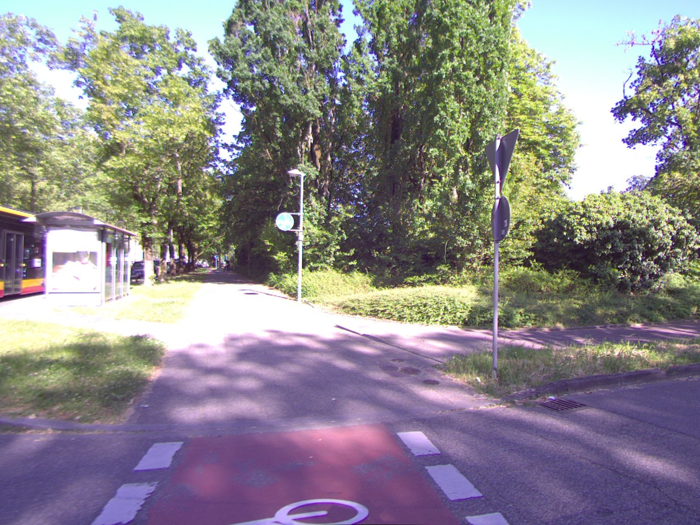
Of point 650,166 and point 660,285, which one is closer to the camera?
point 660,285

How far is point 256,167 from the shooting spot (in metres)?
28.7

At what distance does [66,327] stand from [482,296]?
9.23 m

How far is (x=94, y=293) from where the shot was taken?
1371 cm

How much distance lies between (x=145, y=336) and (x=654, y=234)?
47.0 ft

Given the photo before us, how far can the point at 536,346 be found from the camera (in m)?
7.71

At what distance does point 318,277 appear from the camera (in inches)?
628

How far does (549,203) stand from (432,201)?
461 centimetres

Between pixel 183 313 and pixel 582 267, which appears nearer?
pixel 183 313

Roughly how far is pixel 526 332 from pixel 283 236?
17.3 metres

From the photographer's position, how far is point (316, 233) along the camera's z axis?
1885cm

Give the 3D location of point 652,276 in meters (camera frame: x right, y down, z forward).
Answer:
(10.00, 0.46, 13.62)

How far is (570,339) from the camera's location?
27.7 feet

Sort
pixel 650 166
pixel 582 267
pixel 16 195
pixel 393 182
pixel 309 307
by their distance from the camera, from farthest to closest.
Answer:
pixel 16 195, pixel 393 182, pixel 650 166, pixel 582 267, pixel 309 307

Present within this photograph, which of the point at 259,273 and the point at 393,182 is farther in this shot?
the point at 259,273

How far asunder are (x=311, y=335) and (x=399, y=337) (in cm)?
174

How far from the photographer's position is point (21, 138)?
1074 inches

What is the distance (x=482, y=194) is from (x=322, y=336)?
713 cm

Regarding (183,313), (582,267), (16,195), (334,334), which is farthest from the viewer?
(16,195)

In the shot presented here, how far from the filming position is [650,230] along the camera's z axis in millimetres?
12944

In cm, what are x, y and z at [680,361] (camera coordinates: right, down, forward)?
(509, 147, 632)

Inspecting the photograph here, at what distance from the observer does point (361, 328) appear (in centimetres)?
946

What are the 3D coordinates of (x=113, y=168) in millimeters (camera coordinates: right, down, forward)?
(-10790, -4137, 20508)
